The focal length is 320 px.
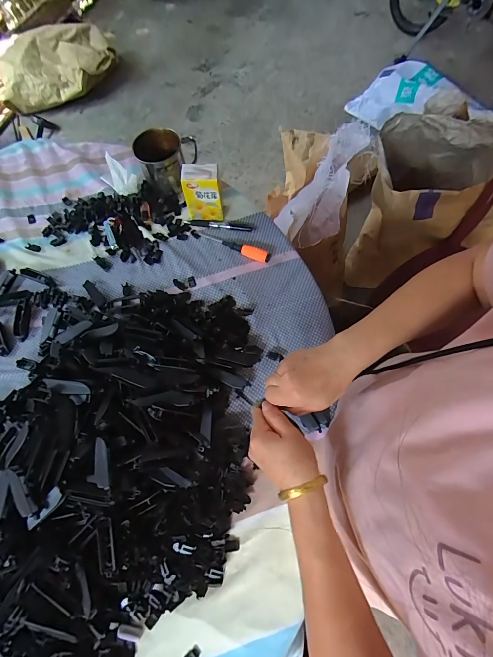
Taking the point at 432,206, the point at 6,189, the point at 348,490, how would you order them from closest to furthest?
the point at 348,490 < the point at 6,189 < the point at 432,206

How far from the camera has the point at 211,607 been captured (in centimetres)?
44.2

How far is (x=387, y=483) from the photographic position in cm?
25.6

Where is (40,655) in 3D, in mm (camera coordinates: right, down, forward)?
(-255, 404, 401)

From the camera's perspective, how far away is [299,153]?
1.481 metres

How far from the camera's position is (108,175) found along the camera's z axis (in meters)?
0.710

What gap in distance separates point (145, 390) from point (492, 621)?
414mm

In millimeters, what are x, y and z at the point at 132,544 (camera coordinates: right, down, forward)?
(-155, 292, 439)

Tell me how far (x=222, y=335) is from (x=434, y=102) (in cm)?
133.9

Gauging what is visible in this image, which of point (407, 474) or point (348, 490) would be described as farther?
point (348, 490)

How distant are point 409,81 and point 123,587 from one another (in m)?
2.602

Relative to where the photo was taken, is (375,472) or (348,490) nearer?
(375,472)

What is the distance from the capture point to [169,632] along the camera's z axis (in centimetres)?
43.4

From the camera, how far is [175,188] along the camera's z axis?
0.693m

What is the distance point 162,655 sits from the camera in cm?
43.0

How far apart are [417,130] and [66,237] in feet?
3.554

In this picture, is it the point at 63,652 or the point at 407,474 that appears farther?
the point at 63,652

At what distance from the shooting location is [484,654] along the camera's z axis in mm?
161

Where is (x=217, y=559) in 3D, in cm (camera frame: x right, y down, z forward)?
(-4.1, 31.9, 44.9)

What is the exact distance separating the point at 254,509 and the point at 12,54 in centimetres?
287.1

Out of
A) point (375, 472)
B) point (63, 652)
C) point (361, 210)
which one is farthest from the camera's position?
point (361, 210)

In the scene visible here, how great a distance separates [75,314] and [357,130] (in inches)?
36.62

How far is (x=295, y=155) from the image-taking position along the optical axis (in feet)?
5.002
